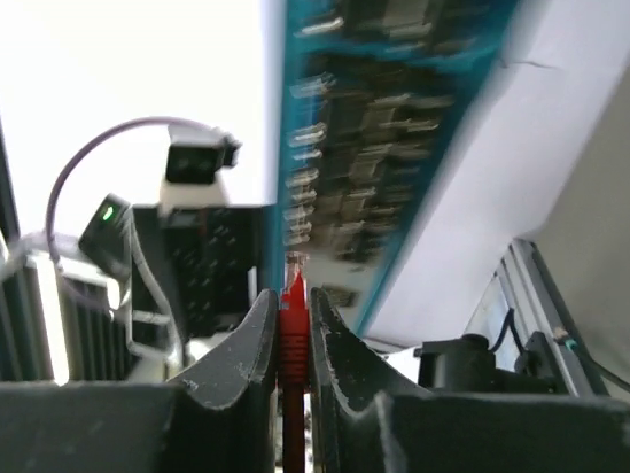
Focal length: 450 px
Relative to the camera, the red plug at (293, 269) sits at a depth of 14 centimeters.
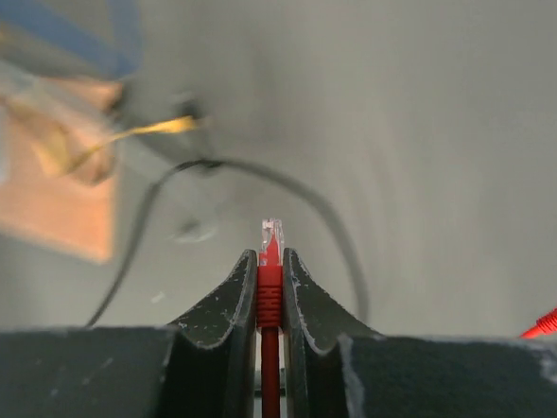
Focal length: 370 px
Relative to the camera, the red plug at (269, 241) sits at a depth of 13 centimeters.
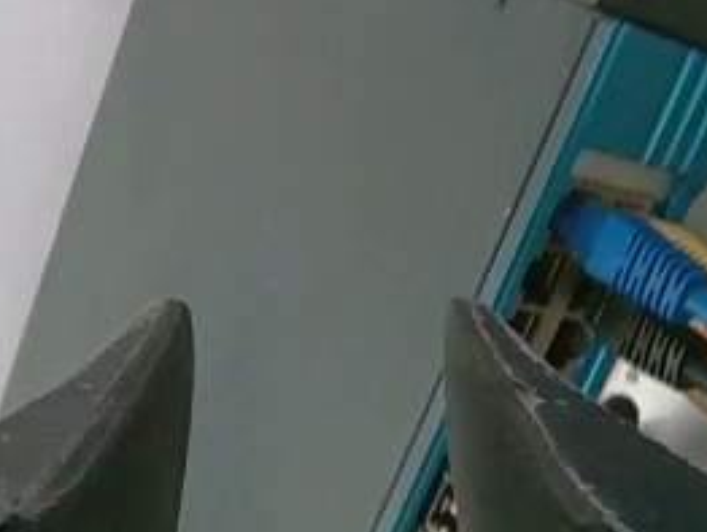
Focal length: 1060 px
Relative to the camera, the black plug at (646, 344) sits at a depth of 21 centimeters.
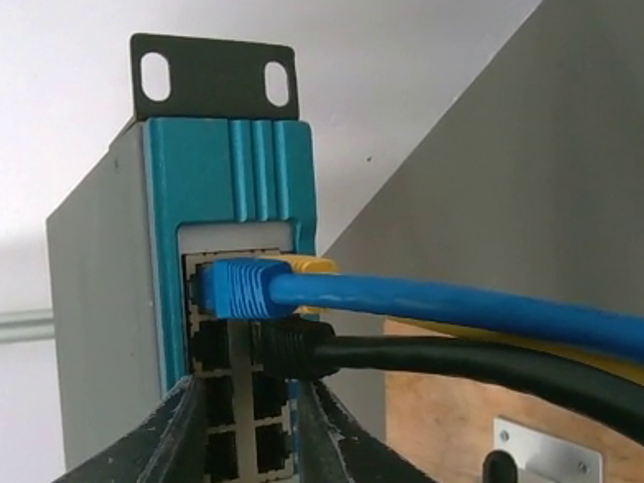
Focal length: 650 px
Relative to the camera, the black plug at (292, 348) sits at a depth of 13 centimeters.
